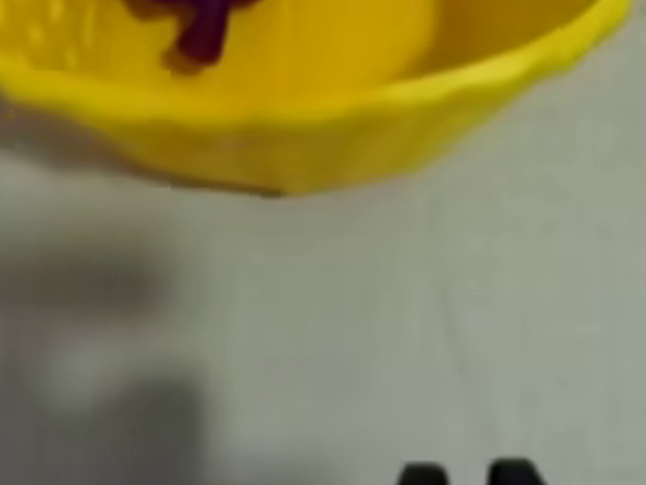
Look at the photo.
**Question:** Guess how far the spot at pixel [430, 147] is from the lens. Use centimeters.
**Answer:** Approximately 29.1 cm

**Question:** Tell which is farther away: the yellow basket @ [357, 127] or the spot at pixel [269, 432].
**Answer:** The spot at pixel [269, 432]

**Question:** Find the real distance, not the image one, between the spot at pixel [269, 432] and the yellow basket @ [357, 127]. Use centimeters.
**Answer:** Approximately 12.5 cm

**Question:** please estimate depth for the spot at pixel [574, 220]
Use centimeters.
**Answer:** Approximately 33.1 cm

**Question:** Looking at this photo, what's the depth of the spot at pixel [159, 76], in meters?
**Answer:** Approximately 0.340 m

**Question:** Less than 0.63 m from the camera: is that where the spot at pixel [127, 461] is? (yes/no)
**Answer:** Yes

